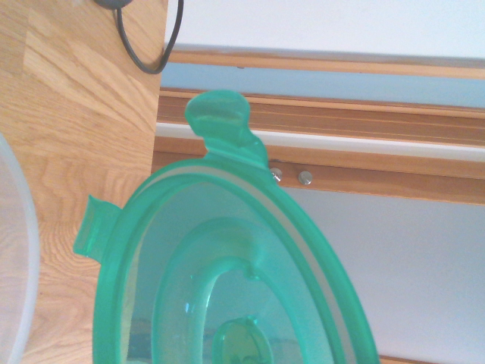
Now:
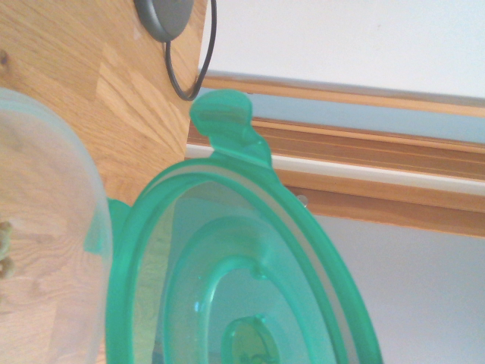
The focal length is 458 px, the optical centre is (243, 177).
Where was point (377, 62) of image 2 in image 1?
[366, 25]
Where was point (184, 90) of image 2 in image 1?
[147, 63]
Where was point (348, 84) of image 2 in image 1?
[337, 50]
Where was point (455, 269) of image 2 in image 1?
[466, 239]
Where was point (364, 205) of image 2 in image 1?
[371, 179]
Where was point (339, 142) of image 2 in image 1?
[340, 115]
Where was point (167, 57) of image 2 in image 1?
[120, 25]
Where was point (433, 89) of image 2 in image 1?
[427, 51]
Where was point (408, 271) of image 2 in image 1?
[418, 243]
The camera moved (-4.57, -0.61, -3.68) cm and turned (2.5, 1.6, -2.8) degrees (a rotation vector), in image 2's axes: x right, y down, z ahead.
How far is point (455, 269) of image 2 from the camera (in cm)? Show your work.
In image 1: (466, 239)
Lens distortion: small
Corrected for the turn = (466, 239) rotated by (-2.5, -1.6, 2.8) degrees = (448, 269)
Parallax in x = 448 - 455 = -7 px, too small to triangulate
Estimated depth ≈ 208.0 cm
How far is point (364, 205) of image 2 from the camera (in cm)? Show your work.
In image 1: (371, 179)
Lens distortion: small
Corrected for the turn = (371, 179) rotated by (-2.5, -1.6, 2.8) degrees = (357, 205)
Parallax in x = 357 - 364 = -7 px, too small to triangulate
Estimated depth ≈ 214.9 cm
